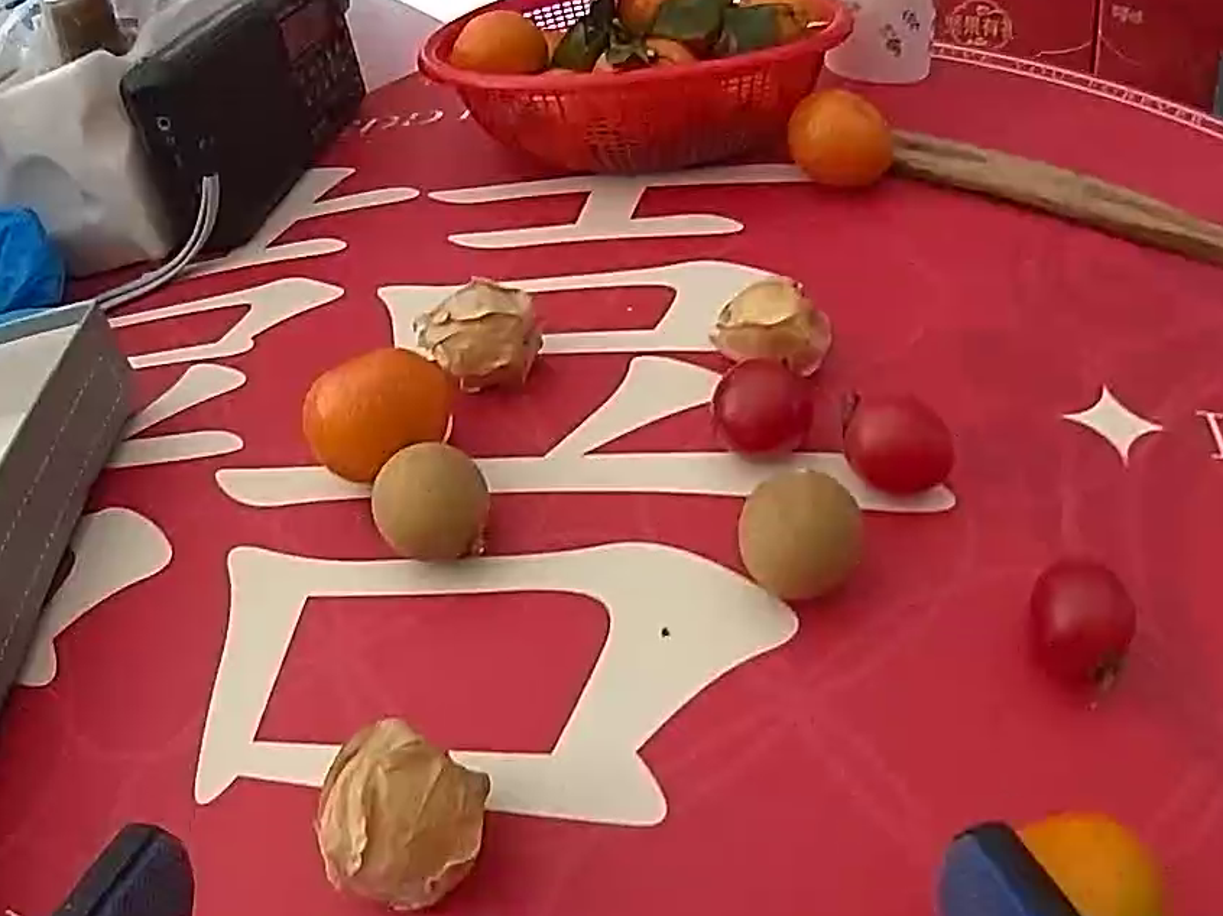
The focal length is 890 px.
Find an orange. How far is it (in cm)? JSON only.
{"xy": [386, 399], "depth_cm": 19.8}
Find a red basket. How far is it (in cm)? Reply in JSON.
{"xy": [724, 106], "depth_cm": 27.0}
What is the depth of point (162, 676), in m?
0.191
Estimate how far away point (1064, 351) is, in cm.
21.3
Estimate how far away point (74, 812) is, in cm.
17.0
